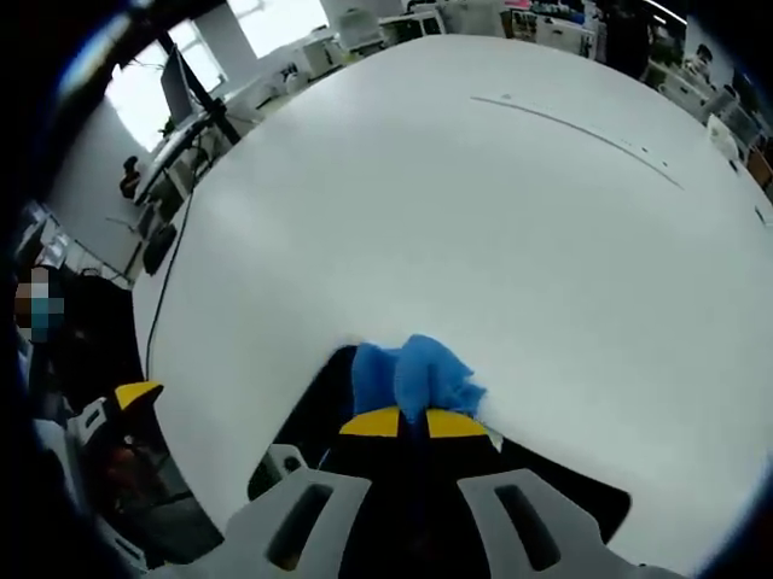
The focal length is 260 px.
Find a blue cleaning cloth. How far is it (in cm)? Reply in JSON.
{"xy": [417, 376], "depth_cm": 11.0}
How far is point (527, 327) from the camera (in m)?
0.142
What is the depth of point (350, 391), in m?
0.144
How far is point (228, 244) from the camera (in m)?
0.242
